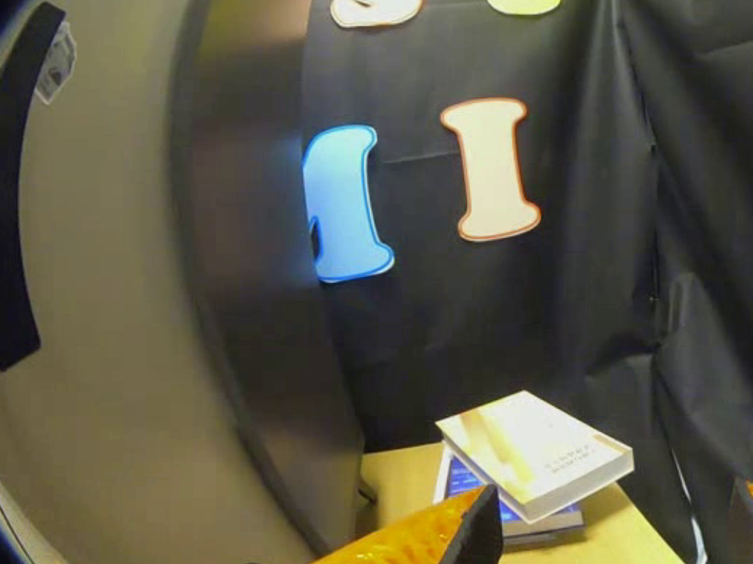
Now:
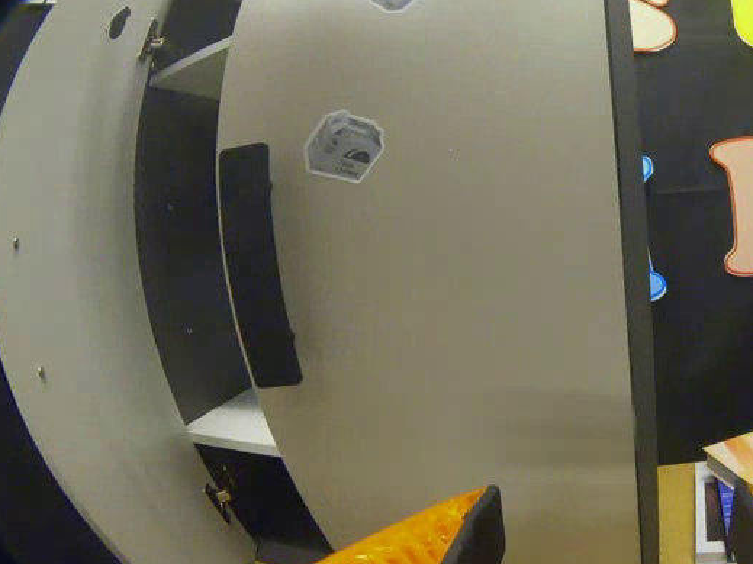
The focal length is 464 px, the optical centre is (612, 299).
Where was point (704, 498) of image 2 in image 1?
[445, 474]
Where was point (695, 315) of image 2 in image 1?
[428, 285]
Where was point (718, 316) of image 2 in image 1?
[456, 285]
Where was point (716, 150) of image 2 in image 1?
[446, 115]
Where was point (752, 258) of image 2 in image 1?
[488, 222]
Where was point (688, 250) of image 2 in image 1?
[417, 218]
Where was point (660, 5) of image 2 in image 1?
out of view
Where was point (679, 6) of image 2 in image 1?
out of view
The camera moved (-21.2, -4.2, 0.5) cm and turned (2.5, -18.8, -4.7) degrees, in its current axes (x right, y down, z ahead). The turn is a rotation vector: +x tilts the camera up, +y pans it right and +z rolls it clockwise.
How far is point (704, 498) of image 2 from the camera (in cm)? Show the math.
Same point in image 1: (445, 474)
Lens distortion: too large to triangulate
Depth: about 66.1 cm
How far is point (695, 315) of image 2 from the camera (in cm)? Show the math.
Same point in image 1: (428, 285)
Lens distortion: too large to triangulate
Depth: about 86.3 cm
